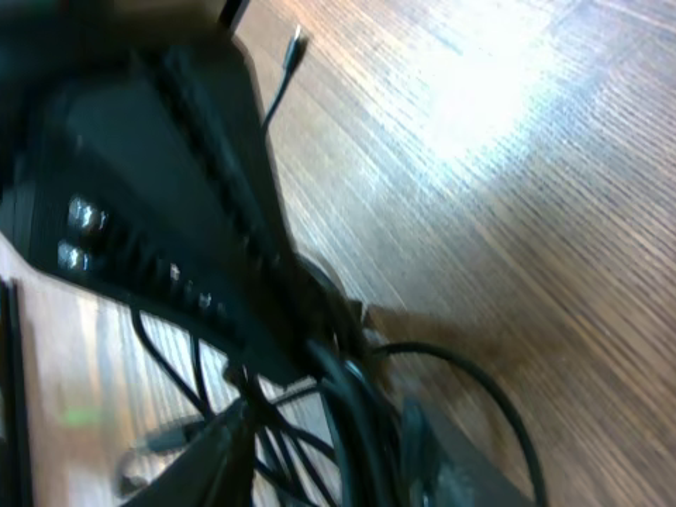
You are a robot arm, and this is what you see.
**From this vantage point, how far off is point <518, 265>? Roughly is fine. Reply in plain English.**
Depth: 18 centimetres.

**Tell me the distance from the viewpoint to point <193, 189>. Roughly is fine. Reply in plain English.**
Its depth is about 9 centimetres.

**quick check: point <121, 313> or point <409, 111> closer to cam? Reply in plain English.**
The nearer one is point <409, 111>.

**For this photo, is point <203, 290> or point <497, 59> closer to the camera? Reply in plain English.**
Closer: point <203, 290>

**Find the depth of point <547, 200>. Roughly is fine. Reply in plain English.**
19 centimetres.

